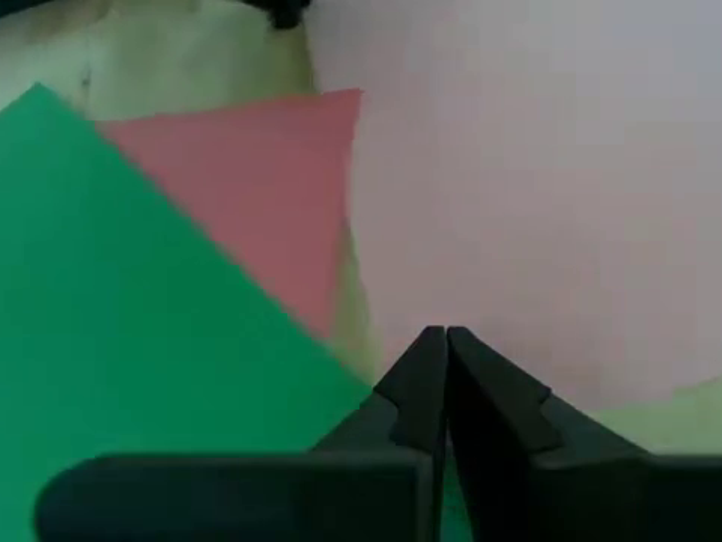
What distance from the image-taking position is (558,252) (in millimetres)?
105

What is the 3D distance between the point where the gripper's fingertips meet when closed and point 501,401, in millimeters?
39

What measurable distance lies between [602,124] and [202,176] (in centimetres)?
11.1

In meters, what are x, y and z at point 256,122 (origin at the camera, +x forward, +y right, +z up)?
(0.153, -0.031, 0.045)

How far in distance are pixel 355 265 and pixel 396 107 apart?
5.2 cm

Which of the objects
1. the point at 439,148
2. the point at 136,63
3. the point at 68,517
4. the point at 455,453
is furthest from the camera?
the point at 136,63

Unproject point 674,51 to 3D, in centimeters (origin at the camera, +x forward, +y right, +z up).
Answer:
(12.4, 8.5, 5.9)

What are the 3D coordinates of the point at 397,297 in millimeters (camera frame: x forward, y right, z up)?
(111, 9, -6)

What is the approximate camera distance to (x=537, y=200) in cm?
11.3

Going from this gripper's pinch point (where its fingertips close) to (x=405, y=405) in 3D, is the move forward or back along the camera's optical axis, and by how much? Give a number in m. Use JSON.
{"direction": "back", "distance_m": 0.040}

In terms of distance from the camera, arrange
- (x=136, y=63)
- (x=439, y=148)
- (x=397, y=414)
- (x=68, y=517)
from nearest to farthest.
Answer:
(x=68, y=517) → (x=397, y=414) → (x=439, y=148) → (x=136, y=63)

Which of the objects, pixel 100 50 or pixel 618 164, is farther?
pixel 100 50

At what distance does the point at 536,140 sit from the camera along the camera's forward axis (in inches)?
4.79

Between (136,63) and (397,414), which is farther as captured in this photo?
(136,63)

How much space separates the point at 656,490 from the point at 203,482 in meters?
0.032

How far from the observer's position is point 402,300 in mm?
110

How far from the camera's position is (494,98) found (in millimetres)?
133

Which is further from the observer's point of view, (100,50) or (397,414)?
(100,50)

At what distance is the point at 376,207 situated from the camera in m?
0.125

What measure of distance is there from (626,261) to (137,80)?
0.557ft

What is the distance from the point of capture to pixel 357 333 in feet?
0.359

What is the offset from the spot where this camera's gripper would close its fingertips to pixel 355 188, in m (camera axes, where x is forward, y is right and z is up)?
(0.022, -0.022, 0.040)

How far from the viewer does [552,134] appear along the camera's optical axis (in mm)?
121

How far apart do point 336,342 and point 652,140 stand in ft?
0.294

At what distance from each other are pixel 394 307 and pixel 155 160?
9.4cm

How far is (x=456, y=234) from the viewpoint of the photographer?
0.376 ft

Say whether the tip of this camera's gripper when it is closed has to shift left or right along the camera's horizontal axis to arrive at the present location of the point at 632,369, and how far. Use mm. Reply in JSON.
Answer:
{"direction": "right", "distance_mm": 31}
